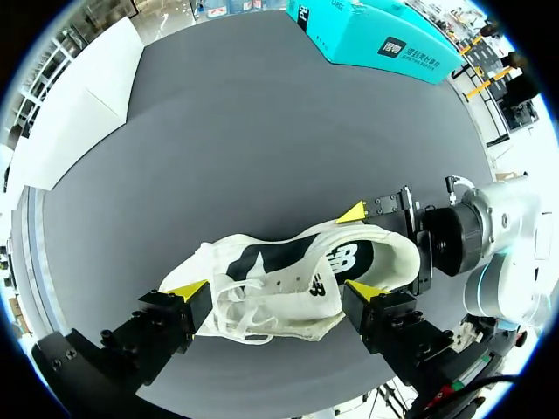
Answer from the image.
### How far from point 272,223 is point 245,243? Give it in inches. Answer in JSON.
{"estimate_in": 1.7}

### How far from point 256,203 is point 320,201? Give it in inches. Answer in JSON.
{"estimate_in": 3.3}

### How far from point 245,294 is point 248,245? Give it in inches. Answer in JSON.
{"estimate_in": 2.4}

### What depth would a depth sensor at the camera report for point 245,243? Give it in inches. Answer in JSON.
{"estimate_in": 8.3}

